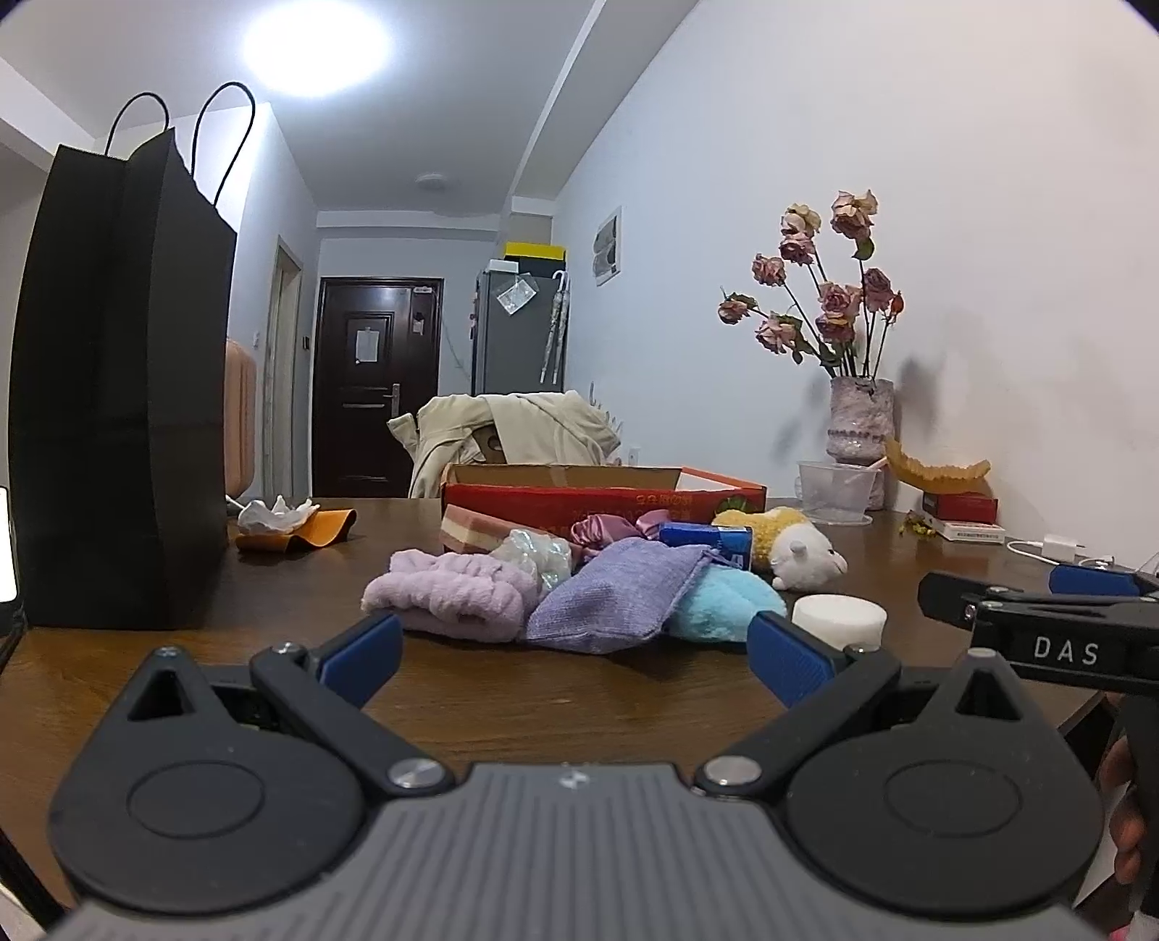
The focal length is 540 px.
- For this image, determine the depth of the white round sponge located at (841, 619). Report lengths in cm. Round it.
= 28
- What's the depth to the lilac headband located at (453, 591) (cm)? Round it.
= 30
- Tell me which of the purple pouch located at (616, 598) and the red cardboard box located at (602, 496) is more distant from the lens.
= red cardboard box
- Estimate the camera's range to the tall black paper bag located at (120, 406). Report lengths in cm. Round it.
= 23
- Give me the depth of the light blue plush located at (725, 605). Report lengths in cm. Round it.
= 31
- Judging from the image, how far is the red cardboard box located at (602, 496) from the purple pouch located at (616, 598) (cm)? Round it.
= 22
